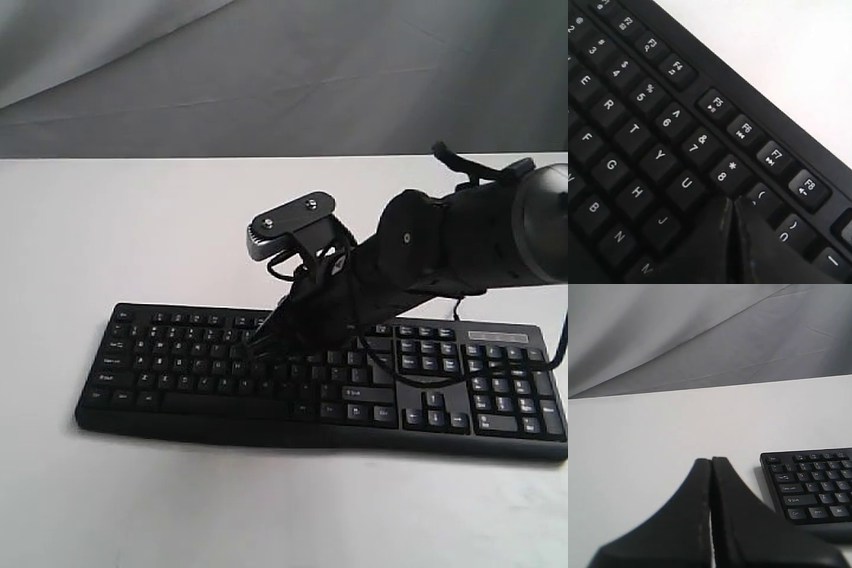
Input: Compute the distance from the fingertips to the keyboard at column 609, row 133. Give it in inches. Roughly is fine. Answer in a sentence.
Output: I'd put it at 3 inches.
